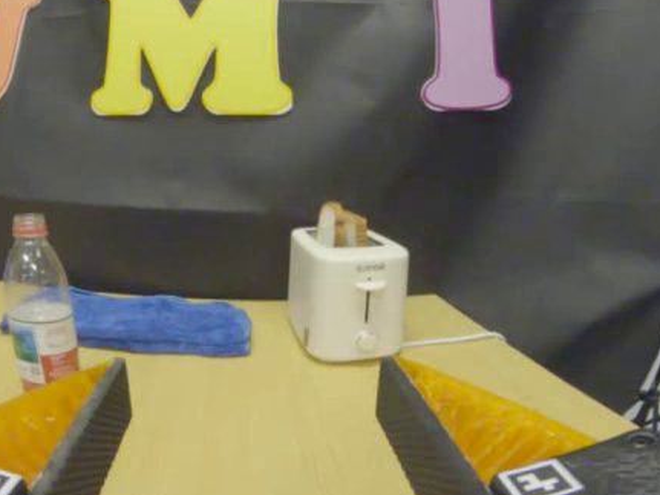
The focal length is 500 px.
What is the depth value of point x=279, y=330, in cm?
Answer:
About 73 cm.
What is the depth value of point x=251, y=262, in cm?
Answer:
About 83 cm.
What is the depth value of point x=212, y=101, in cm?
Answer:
About 76 cm.
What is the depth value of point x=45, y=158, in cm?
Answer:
About 76 cm.
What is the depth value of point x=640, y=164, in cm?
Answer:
About 73 cm.
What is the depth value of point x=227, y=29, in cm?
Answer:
About 73 cm.
